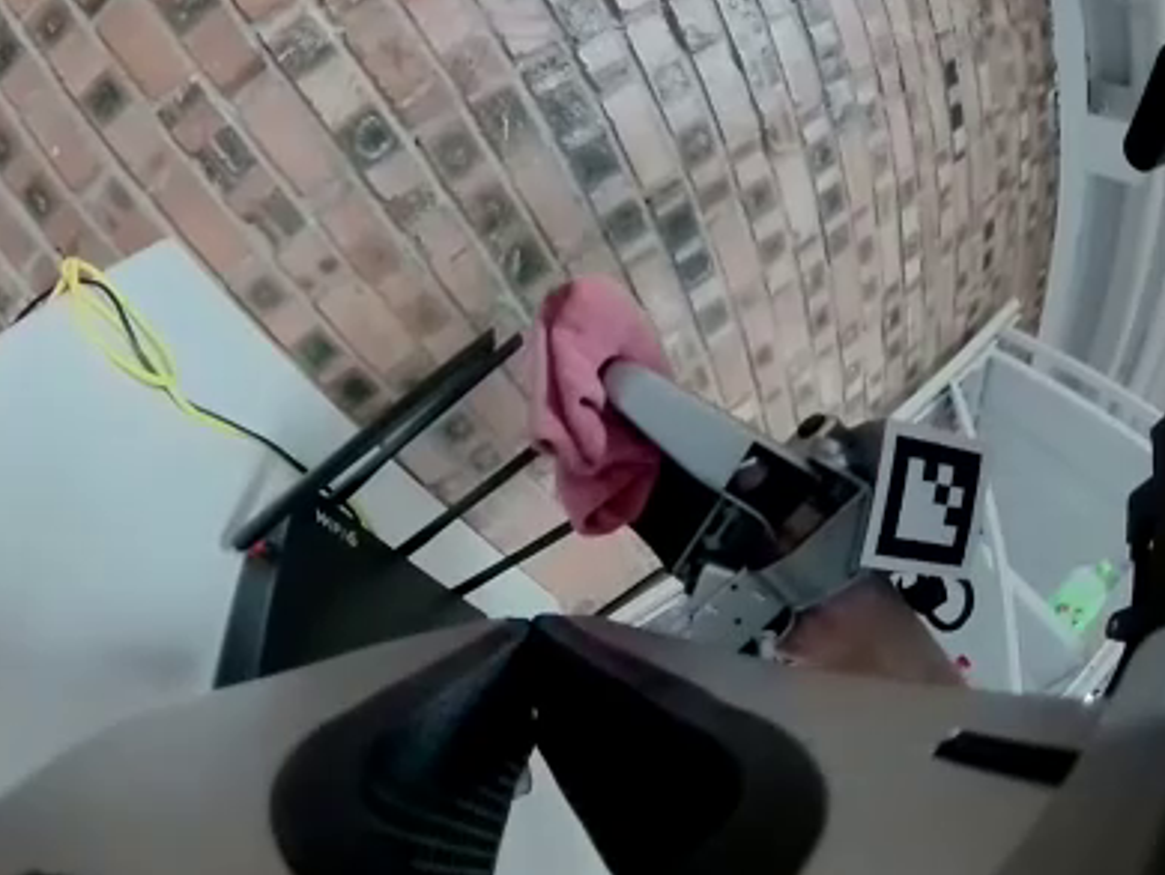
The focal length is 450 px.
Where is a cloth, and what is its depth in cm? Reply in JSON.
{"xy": [589, 404], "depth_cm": 20.8}
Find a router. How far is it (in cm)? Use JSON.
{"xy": [312, 589], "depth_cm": 24.5}
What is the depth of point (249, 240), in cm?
40.4
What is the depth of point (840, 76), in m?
0.48
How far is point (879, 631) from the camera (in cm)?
17.9
